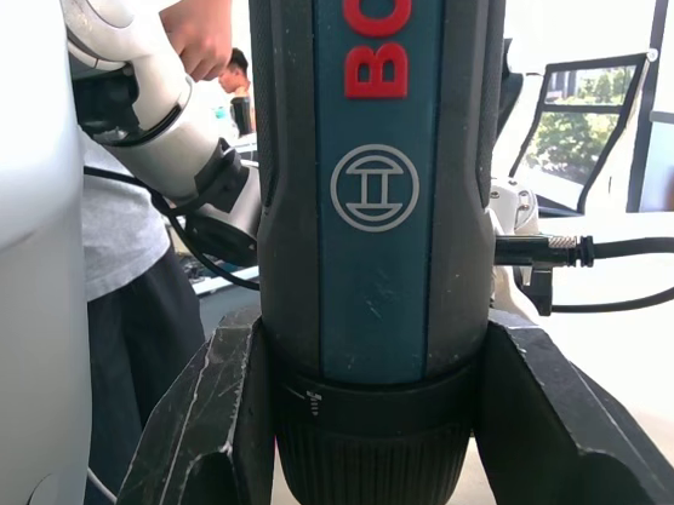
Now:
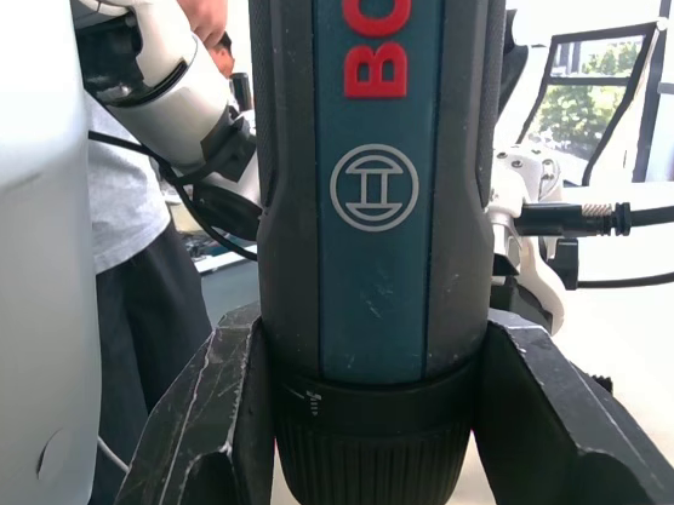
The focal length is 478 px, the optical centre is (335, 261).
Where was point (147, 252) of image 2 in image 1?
[146, 276]
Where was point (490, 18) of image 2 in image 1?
on the gripper
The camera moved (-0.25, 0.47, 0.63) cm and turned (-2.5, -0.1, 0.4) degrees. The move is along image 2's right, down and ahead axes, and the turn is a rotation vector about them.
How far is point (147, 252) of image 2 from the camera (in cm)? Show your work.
In image 1: (146, 276)
Lens distortion: small
Without the rotation = (146, 276) rotated by (2.5, 0.1, -0.4) degrees = (147, 256)
Disparity in y = 256 - 252 = 4 px, too small to triangulate
Depth by eye: about 68.0 cm
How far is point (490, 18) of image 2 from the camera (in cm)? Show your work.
In image 1: it moves with the camera, so can't triangulate
Depth by eye: about 6.2 cm
